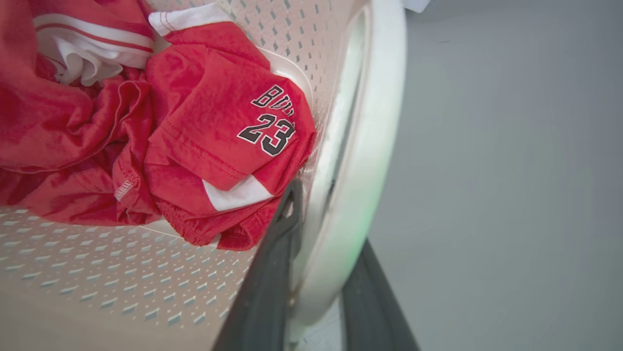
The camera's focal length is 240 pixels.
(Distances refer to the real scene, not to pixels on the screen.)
**Distance from the spot at (483, 181) to the spot at (523, 224)?**
About 111mm, straight-line.

**Guess how far the spot at (450, 233) is from the lens.**
Depth: 425mm.

**i need the depth for the spot at (461, 82)**
About 447mm from the camera.

